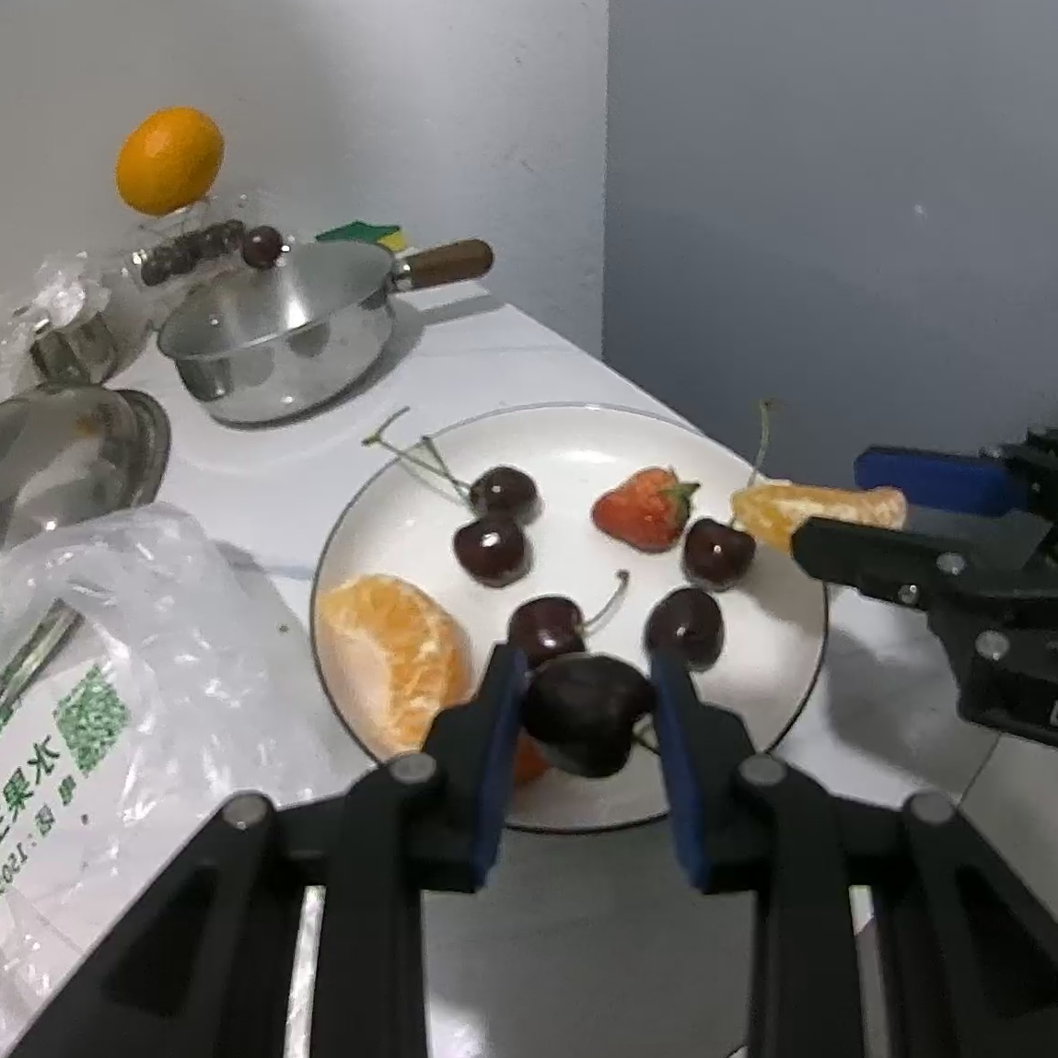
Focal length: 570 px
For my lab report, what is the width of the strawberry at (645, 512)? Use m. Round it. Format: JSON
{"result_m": 0.03}
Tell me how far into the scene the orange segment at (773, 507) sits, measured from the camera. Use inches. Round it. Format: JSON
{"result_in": 6}
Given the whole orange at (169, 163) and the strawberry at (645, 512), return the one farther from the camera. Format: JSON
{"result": "whole orange"}
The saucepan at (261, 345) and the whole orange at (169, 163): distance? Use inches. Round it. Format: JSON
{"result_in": 8}
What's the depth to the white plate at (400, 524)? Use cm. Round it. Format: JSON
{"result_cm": 23}
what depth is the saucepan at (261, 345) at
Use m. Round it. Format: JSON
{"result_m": 0.26}
